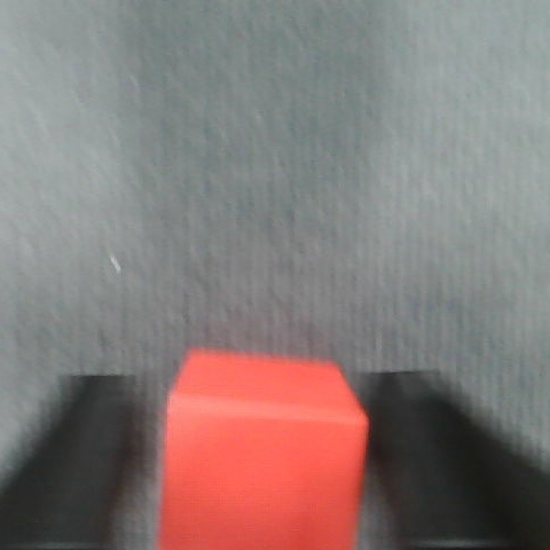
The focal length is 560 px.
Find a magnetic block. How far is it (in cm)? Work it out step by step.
Location: (266, 432)
Endpoints: (165, 448), (363, 460)
Apparent size = √((363 - 165)² + (460 - 448)²) = 198 px
Real size ≈ 3.4 cm
Depth = focal length · real size / apparent size = 560 · 3.4 / 198 = 9.6 cm
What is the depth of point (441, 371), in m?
0.14
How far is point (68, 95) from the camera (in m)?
0.13
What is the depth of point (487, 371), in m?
0.14
